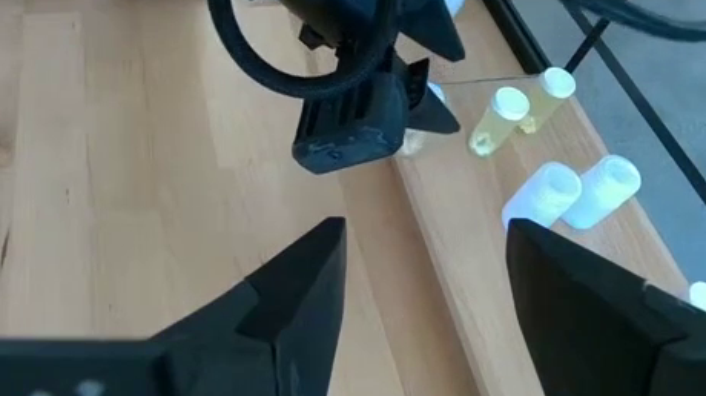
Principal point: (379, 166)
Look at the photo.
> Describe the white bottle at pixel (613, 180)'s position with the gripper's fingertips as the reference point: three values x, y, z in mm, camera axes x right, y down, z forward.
(154, -4, 239)
